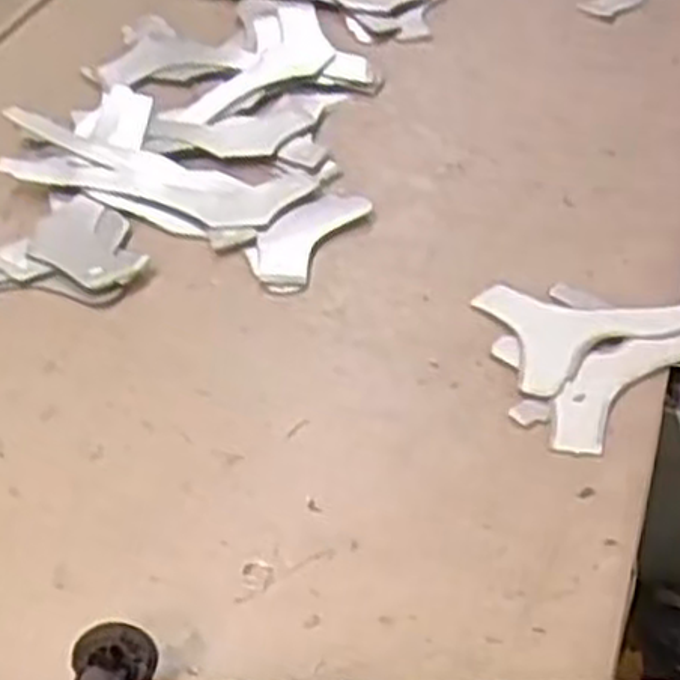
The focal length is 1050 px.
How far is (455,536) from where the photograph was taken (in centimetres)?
48.1

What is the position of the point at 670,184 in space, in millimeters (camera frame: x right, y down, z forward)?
(219, -101, 702)

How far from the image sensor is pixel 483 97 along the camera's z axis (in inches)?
30.91

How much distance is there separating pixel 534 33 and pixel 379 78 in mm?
158

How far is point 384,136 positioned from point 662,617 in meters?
0.373

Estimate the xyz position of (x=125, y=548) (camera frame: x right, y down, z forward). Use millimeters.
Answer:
(-98, 97, 487)

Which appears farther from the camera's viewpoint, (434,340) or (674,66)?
(674,66)

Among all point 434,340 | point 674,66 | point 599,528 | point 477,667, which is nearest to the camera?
point 477,667

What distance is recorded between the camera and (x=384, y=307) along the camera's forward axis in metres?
0.614

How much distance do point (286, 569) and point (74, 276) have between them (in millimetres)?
244

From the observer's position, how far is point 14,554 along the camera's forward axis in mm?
486

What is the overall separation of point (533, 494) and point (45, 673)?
0.236m

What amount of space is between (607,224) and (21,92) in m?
0.399

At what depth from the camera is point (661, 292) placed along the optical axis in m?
0.625

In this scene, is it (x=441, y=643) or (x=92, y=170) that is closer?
(x=441, y=643)

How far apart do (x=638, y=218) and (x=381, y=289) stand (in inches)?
7.03

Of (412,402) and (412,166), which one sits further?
(412,166)

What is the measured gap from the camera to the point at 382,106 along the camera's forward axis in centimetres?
77.8

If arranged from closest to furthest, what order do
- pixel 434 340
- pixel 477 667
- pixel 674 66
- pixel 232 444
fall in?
pixel 477 667 → pixel 232 444 → pixel 434 340 → pixel 674 66

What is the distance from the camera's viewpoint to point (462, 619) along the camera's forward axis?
446mm

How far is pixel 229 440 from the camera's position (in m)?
0.537

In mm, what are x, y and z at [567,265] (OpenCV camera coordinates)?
(138, -43, 637)

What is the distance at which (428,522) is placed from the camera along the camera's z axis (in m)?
0.488
